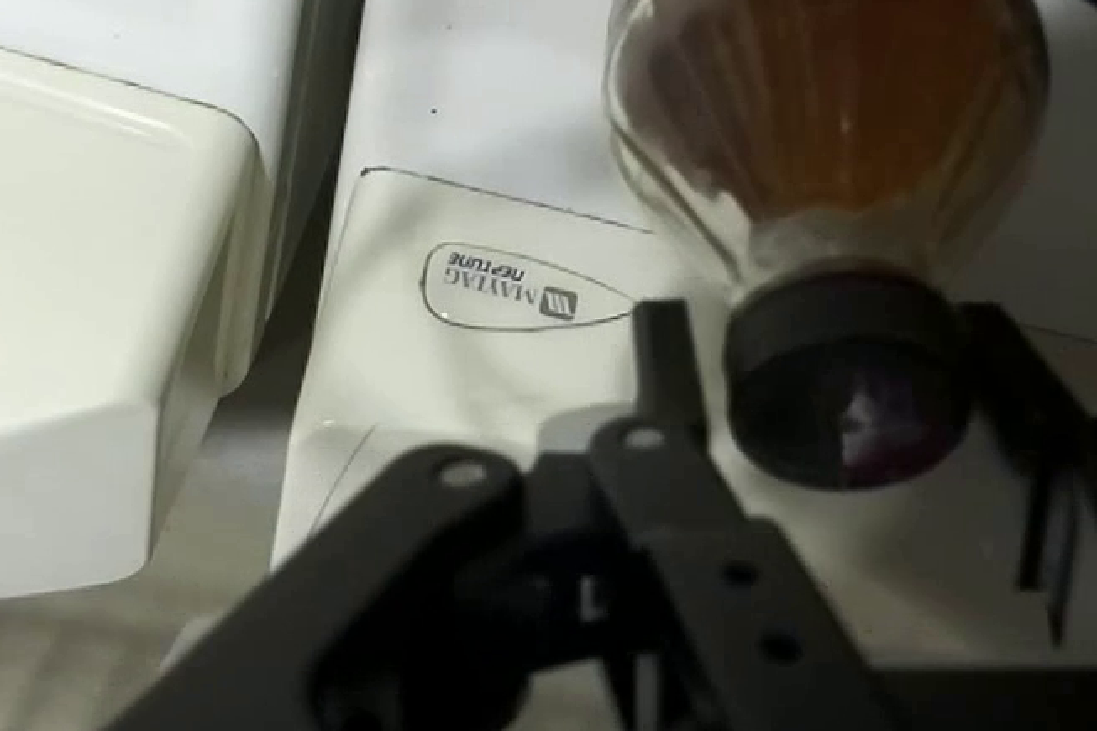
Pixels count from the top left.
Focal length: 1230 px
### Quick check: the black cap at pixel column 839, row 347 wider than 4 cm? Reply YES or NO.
NO.

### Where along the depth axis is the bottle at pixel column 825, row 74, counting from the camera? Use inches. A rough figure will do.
7 in.

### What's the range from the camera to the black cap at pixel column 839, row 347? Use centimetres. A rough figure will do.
15 cm.

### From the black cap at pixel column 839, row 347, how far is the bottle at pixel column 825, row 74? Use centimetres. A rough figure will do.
5 cm.

